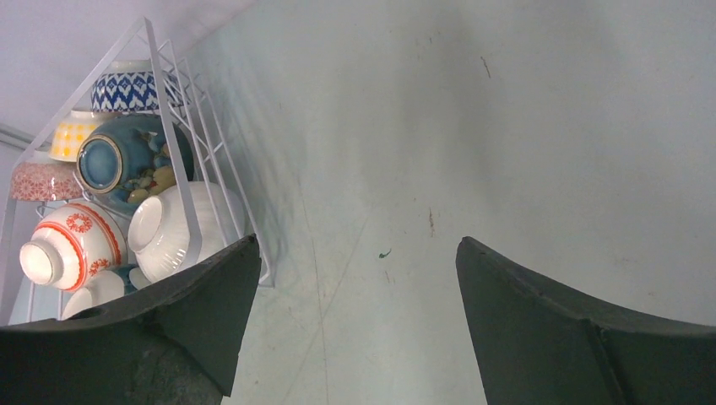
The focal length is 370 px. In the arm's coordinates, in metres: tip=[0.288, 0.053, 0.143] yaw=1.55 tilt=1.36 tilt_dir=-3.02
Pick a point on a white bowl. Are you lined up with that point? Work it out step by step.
White bowl: at (75, 246)
Going straight down, the gripper lands at: (460, 294)
Error right in the image ≈ -0.384 m
Error up in the image ≈ 0.070 m
Image right, in the arm's axes = (cos(yaw), sin(yaw)) = (cos(1.55), sin(1.55)) = (0.021, 1.000)
Image up, in the arm's axes = (-sin(yaw), cos(yaw)) = (-1.000, 0.021)
Move = error right × image right + error up × image up = -0.384 × (0.021, 1.000) + 0.070 × (-1.000, 0.021) = (-0.078, -0.383) m
New position = tip + move = (0.288, 0.053) + (-0.078, -0.383) = (0.210, -0.330) m
Length of the move = √((-0.078)² + (-0.383)²) = 0.391 m
Lined up (within 0.02 m)? 0.391 ≥ 0.02, so no
